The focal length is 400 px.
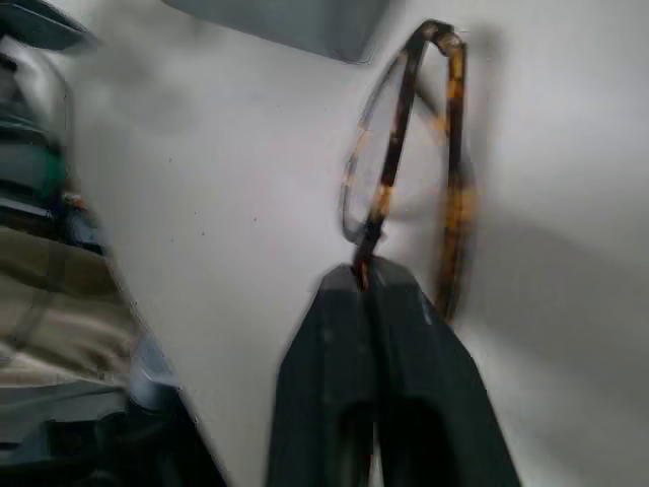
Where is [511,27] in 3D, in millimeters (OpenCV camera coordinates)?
(54, -60, 112)

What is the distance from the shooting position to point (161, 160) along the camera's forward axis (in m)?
0.220

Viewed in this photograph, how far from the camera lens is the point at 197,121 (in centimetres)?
20.7

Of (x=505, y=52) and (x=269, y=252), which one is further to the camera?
(x=269, y=252)

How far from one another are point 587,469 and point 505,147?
0.079m

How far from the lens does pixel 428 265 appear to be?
0.113 m

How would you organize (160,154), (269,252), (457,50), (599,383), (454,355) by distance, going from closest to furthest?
1. (454,355)
2. (599,383)
3. (457,50)
4. (269,252)
5. (160,154)

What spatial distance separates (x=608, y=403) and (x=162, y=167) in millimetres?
213

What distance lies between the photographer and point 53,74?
0.356 metres

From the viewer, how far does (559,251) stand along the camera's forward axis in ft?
0.322

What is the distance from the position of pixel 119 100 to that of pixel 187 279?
5.98 inches

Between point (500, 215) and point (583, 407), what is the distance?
4.9cm

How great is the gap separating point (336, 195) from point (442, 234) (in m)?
0.045

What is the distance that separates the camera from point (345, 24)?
0.143 meters

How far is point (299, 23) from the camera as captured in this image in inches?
5.89

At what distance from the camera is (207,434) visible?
0.162 metres

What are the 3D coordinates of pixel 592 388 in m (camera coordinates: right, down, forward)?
(0.061, 0.033, 0.090)

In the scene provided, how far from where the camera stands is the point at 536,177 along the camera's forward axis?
103 millimetres

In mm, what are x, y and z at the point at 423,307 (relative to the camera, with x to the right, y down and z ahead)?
(18, 11, 70)

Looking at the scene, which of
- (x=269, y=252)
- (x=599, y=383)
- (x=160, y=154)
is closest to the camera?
(x=599, y=383)

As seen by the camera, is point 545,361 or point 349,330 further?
point 545,361

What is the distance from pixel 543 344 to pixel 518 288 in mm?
14

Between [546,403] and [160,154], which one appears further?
[160,154]
